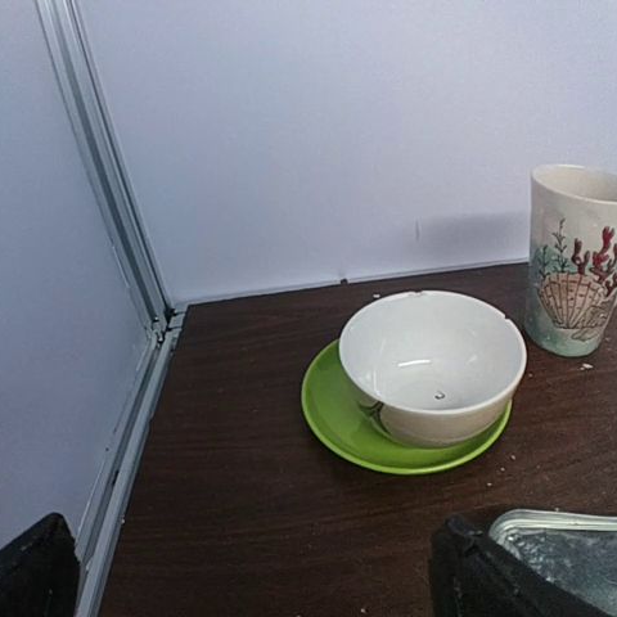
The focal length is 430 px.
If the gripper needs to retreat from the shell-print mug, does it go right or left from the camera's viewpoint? left
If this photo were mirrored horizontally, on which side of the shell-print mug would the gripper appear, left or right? right
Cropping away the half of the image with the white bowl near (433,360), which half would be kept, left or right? left
